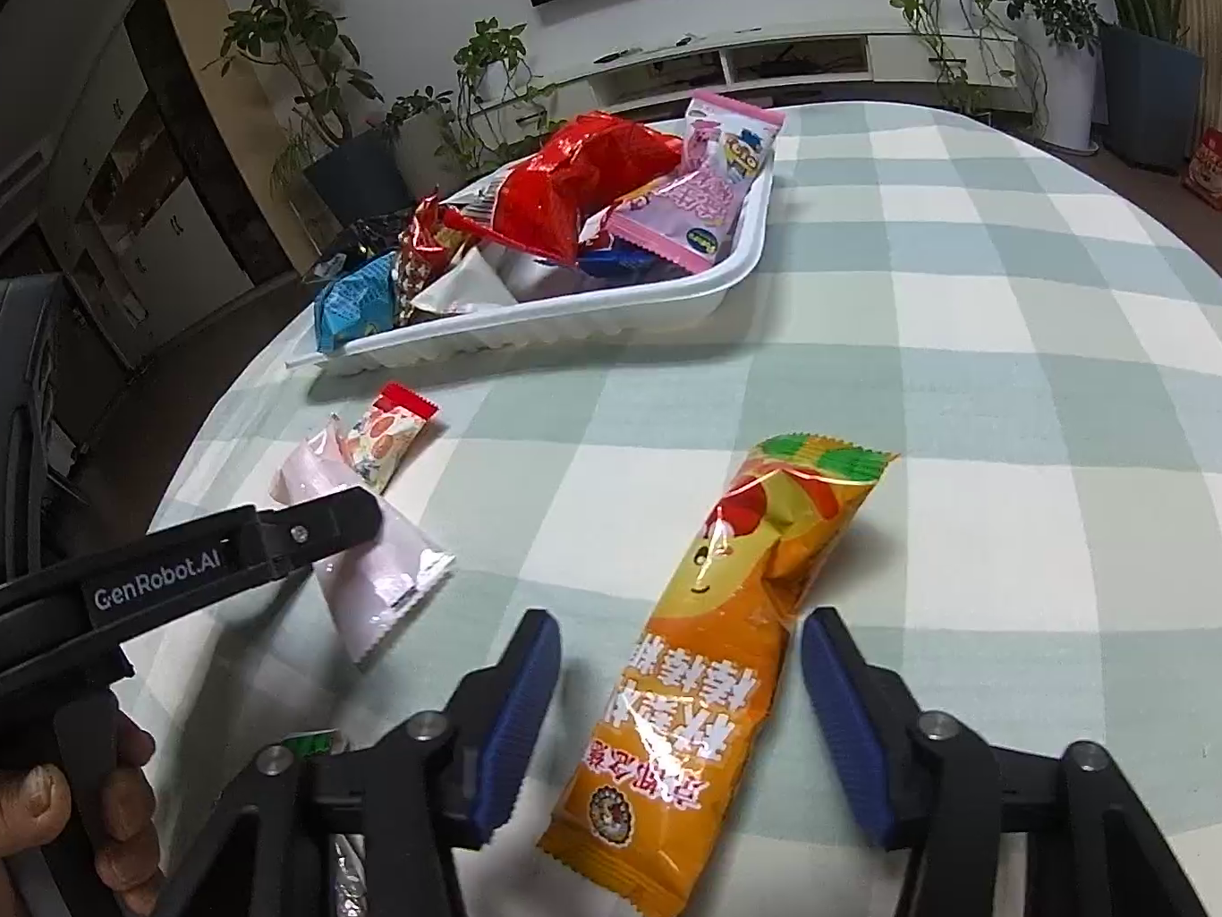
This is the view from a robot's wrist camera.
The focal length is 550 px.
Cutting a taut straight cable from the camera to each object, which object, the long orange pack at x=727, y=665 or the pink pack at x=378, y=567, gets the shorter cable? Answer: the long orange pack
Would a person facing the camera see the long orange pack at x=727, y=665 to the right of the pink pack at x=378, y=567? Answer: no
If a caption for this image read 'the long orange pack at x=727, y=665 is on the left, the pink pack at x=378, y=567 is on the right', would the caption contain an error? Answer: yes
